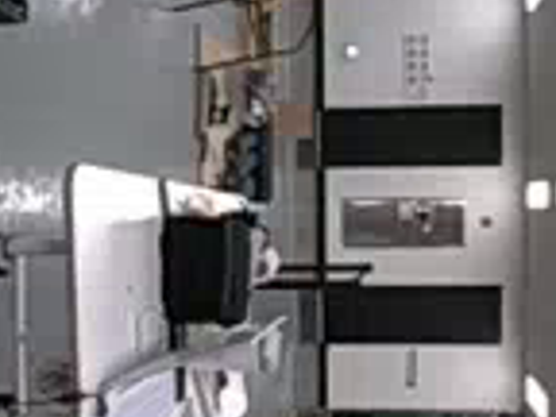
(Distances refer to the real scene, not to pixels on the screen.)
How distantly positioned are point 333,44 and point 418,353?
3435 mm

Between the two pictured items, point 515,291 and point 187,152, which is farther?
point 515,291

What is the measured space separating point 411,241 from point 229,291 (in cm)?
757.6

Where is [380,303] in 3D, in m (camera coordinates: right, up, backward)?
(1.123, -1.036, -9.017)

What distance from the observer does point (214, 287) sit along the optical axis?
154.0 centimetres

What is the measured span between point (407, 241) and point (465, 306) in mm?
959

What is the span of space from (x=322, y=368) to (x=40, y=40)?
6.74m

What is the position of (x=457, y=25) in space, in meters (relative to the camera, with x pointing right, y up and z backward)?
(1.890, 1.914, -8.756)

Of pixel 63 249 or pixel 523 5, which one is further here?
pixel 523 5

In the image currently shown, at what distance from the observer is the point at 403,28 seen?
877.8 centimetres

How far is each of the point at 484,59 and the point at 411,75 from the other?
30.92 inches

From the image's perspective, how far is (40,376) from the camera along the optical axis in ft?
7.84

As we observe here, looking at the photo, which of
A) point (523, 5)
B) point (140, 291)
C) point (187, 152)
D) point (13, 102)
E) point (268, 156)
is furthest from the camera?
point (523, 5)

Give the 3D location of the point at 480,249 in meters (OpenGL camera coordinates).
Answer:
(2.201, -0.444, -8.923)

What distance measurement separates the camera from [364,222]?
29.494 feet

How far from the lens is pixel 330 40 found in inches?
347.11

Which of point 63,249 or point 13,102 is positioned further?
point 13,102

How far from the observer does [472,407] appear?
29.456 feet

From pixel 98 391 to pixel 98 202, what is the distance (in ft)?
0.92

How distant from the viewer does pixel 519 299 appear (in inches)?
350.31

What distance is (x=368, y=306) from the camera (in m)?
9.03

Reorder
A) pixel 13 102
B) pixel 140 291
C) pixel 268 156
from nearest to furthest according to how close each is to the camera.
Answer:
pixel 140 291
pixel 13 102
pixel 268 156

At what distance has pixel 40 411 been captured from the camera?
48.80 inches
